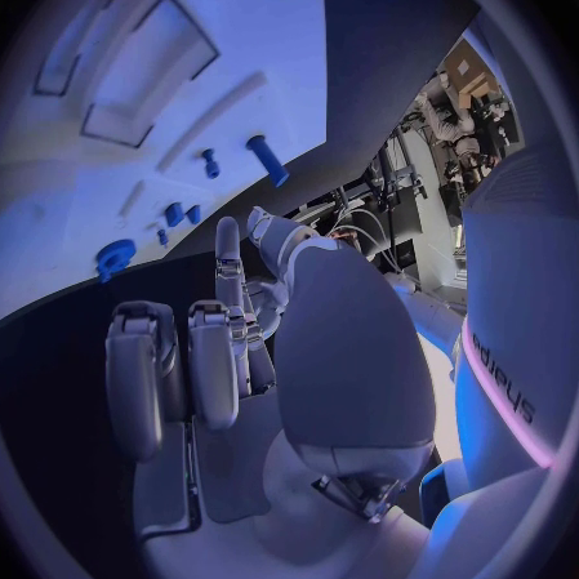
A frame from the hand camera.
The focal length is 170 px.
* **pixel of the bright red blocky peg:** no bright red blocky peg in view
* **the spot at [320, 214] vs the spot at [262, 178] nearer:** the spot at [262, 178]
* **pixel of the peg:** [267, 160]
